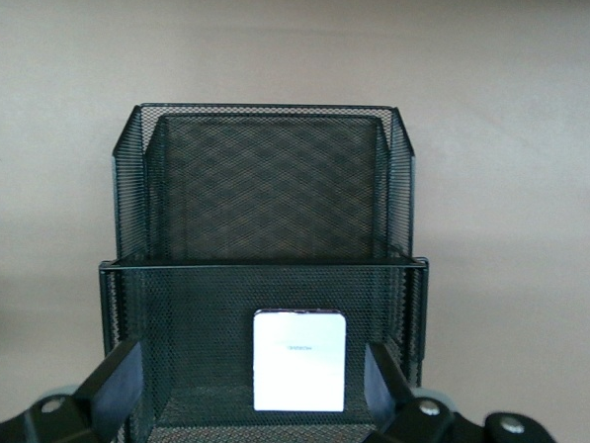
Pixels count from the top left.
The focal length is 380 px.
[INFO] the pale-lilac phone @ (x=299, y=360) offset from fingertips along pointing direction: 13.6 cm
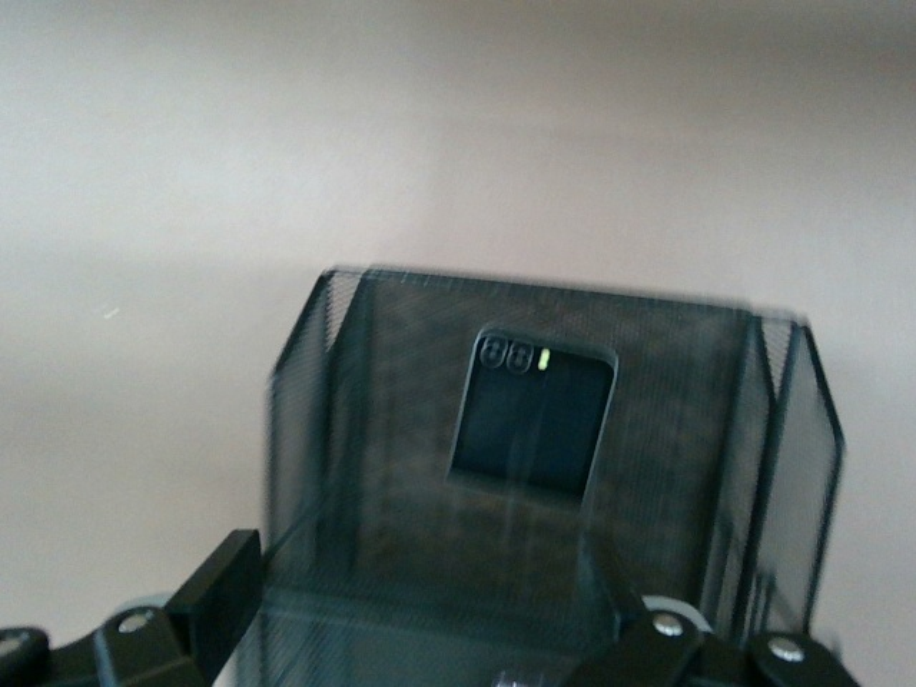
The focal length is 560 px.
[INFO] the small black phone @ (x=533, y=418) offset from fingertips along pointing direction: 11.7 cm
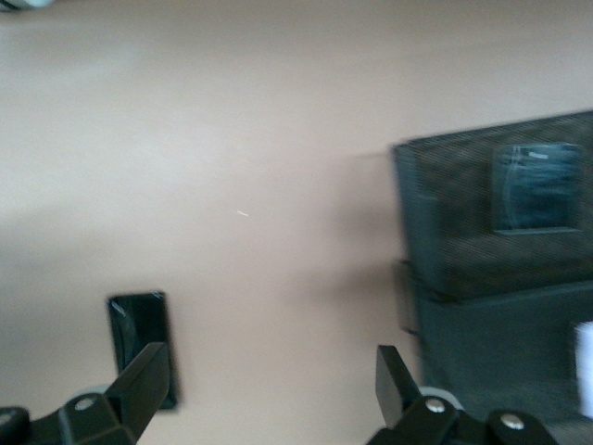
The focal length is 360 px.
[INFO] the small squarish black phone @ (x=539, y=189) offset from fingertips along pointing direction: 19.0 cm
